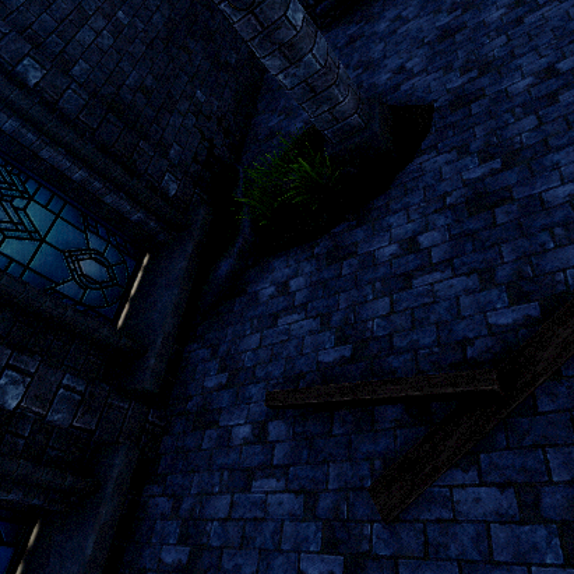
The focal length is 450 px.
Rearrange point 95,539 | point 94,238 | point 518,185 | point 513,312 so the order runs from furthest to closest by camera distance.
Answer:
point 94,238 > point 95,539 > point 518,185 > point 513,312

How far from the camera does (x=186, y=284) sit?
526 centimetres

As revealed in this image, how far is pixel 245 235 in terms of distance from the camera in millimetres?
5591

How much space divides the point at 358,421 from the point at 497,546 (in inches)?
46.8

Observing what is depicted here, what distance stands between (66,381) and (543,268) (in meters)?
4.12

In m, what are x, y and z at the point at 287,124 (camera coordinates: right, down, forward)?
(0.01, -2.62, 6.91)

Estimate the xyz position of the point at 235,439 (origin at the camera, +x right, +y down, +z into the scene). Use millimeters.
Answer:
(-455, 1345, 4238)

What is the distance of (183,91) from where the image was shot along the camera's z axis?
666 centimetres

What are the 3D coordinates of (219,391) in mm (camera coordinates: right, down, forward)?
(-667, 1029, 4704)

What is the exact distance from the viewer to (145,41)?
6.28m

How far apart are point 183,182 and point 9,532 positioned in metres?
4.12

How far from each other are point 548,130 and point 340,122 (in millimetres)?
1942

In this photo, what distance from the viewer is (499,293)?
3236mm

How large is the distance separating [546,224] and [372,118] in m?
2.13

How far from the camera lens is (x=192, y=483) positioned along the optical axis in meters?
4.31

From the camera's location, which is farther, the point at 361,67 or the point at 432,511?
the point at 361,67

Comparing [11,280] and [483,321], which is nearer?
[483,321]

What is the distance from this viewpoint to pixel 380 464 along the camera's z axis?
3.22 metres

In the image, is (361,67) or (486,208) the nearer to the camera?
(486,208)

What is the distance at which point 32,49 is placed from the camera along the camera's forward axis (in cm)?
477

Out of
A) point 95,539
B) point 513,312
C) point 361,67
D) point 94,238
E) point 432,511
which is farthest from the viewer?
point 361,67

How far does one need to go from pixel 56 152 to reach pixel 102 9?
2.56m

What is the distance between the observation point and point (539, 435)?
8.75ft
